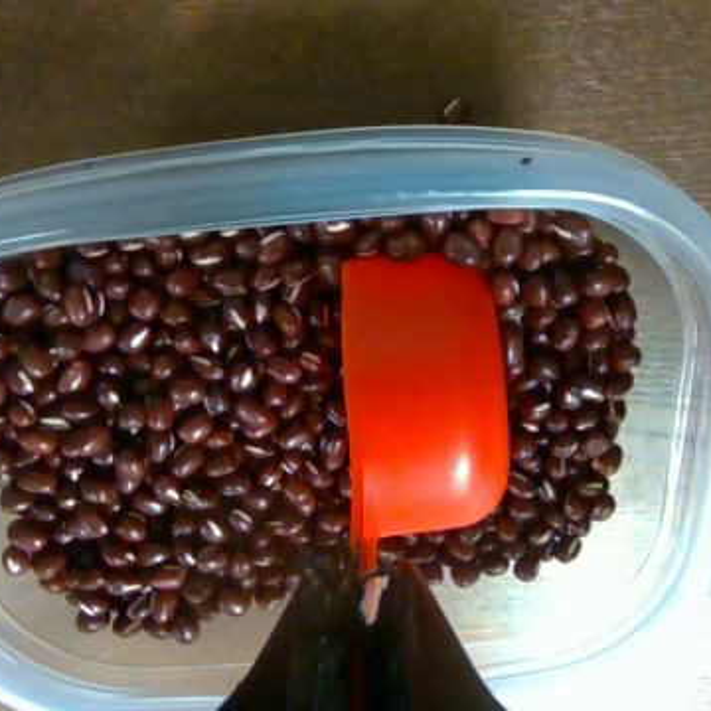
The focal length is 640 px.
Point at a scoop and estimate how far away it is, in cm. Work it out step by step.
Location: (423, 362)
Opposite edges: (417, 259), (432, 529)
Size in pixels = sqrt((432 - 417)**2 + (529 - 259)**2) = 270 px
True size ~ 5.1 cm
Depth = focal length * true size / size in pixels = 640 * 5.1 / 270 = 12.1 cm
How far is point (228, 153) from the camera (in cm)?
9.7
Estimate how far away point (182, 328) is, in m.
0.129
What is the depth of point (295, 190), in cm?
9.6
